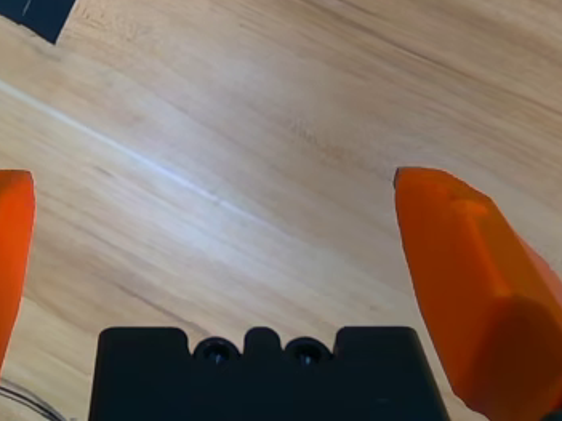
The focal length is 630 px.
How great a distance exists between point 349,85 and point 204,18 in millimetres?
71

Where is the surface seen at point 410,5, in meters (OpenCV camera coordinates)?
(0.055, -0.088, 0.272)

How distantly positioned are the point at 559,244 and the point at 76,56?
0.231 meters

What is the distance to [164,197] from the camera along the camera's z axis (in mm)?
291

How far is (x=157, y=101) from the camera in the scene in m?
0.281

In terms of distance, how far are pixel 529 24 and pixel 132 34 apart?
17.1 centimetres

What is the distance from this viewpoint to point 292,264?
0.971 ft

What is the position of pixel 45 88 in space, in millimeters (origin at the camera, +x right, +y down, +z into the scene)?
(-111, -57, 281)

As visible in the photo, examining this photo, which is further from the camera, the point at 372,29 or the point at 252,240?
the point at 252,240

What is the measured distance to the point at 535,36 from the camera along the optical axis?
0.898 feet

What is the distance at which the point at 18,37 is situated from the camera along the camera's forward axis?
0.276 metres

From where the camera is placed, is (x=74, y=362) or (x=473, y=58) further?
(x=74, y=362)

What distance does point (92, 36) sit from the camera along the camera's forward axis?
27.6 centimetres

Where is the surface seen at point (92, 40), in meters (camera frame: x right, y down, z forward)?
(-0.087, -0.078, 0.276)

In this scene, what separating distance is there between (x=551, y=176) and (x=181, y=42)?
0.171m

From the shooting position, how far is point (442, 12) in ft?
0.893

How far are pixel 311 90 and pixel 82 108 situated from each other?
0.348 ft

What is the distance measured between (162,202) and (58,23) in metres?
0.097

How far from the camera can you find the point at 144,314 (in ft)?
0.993

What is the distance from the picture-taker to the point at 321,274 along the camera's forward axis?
297 mm
